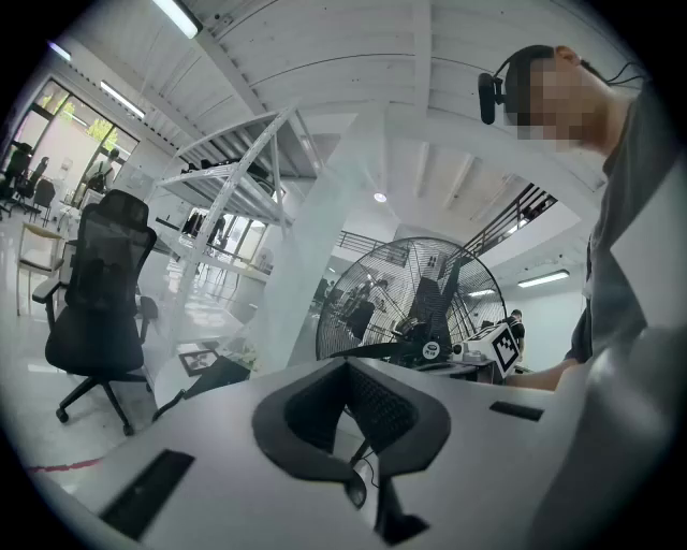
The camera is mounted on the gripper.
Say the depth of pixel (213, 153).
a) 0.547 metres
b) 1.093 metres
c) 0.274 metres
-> b) 1.093 metres
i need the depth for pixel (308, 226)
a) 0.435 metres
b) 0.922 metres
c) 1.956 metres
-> b) 0.922 metres
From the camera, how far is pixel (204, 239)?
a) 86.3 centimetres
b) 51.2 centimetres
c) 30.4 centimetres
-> b) 51.2 centimetres
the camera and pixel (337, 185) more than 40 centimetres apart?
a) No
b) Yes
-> b) Yes
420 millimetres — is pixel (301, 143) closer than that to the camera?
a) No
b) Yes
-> a) No
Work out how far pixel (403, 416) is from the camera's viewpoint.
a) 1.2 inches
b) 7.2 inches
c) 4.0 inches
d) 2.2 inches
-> d) 2.2 inches
